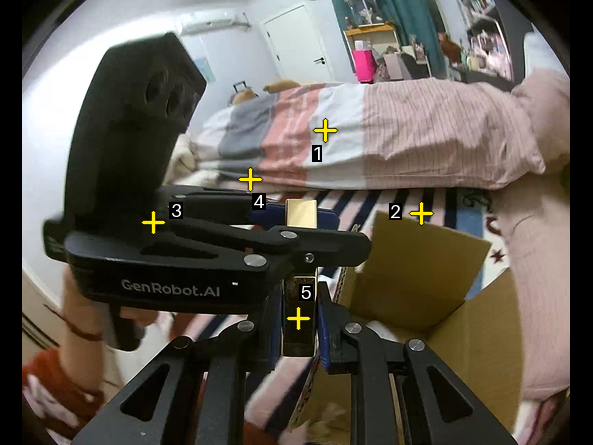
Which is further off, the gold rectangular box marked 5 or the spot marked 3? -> the gold rectangular box marked 5
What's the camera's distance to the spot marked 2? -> 40.2 centimeters
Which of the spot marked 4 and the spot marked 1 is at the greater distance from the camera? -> the spot marked 4
